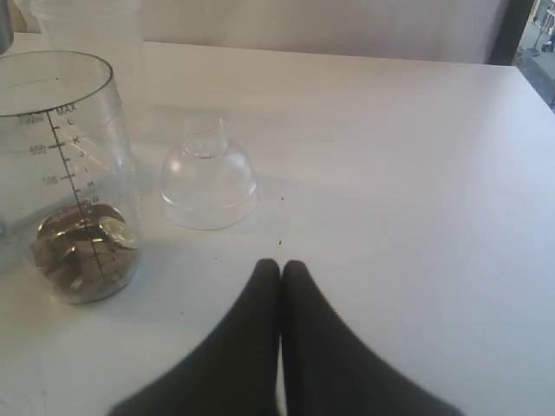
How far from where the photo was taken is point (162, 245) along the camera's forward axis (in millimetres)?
349

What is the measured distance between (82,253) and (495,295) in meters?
0.284

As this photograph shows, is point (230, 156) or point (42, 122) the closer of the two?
point (42, 122)

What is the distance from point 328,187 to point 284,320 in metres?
0.324

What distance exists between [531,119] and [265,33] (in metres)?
0.417

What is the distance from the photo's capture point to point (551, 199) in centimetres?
40.6

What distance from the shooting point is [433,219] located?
0.381 metres

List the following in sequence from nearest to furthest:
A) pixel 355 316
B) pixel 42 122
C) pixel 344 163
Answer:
pixel 42 122, pixel 355 316, pixel 344 163

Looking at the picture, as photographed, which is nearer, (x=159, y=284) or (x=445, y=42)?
(x=159, y=284)

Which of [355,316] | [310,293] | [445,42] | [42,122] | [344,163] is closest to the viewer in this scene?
[310,293]

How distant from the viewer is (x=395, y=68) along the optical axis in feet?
2.213

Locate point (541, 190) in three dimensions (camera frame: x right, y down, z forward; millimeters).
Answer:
(257, -1, 418)

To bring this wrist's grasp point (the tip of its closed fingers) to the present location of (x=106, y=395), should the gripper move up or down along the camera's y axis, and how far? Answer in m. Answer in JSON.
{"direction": "down", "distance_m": 0.085}

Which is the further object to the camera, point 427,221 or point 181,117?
point 181,117

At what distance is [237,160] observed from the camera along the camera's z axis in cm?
36.4

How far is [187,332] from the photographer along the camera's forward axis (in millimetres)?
284

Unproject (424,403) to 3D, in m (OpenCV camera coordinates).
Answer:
(0.020, 0.029, 0.059)

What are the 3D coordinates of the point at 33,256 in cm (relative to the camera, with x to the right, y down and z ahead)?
(-14.3, 3.8, 25.5)

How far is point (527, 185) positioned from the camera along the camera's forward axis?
16.75 inches

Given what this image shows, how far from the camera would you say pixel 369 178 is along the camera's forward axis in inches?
16.98

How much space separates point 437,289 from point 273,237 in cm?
13.2

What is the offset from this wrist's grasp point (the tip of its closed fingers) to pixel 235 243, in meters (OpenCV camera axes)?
(-0.035, 0.009, 0.233)

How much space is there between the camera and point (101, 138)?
0.761ft

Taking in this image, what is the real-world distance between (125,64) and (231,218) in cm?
20.5

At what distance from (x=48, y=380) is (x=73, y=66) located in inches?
7.42

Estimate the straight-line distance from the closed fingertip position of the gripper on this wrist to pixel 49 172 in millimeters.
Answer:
162

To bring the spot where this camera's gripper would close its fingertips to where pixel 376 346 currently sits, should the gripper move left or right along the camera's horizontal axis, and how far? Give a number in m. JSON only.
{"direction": "right", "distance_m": 0.064}
